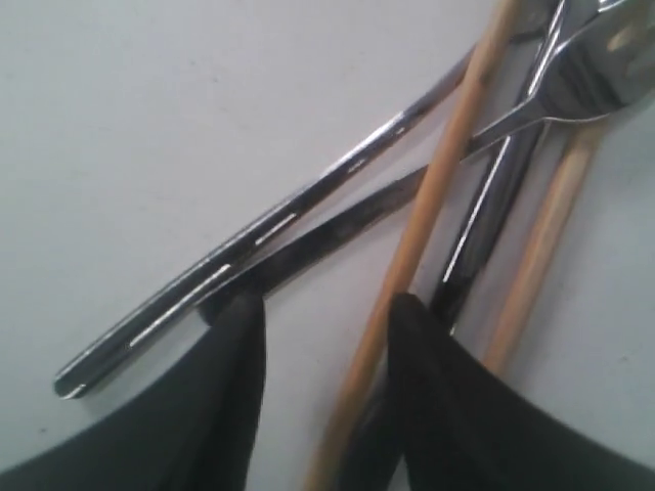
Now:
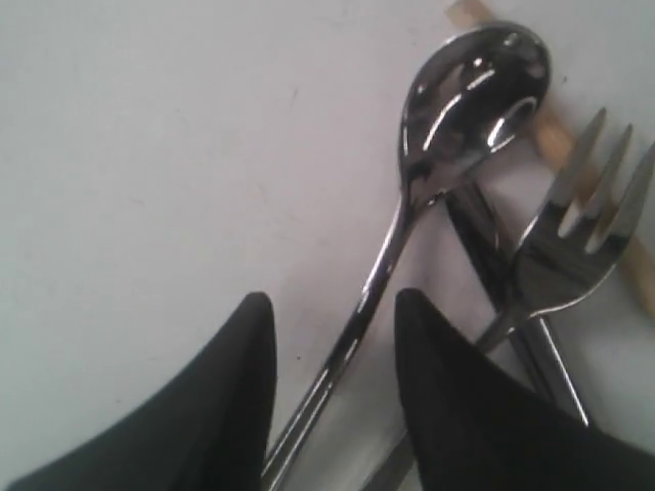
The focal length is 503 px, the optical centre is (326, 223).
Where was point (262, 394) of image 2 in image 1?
on the gripper
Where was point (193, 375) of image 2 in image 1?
on the gripper
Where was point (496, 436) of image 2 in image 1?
on the gripper
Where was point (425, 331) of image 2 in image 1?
on the gripper
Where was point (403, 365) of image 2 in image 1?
on the gripper
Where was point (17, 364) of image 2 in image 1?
out of view
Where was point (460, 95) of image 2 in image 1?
out of view
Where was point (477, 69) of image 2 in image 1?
out of view
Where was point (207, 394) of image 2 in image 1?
on the gripper
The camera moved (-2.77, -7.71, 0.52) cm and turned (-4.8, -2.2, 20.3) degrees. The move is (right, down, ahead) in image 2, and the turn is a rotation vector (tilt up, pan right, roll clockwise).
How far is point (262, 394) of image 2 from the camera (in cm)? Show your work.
Match in image 1: it moves with the camera, so can't triangulate
Depth by eye: about 10.6 cm
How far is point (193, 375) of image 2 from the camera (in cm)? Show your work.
Match in image 1: it moves with the camera, so can't triangulate
Depth by eye: about 9.0 cm
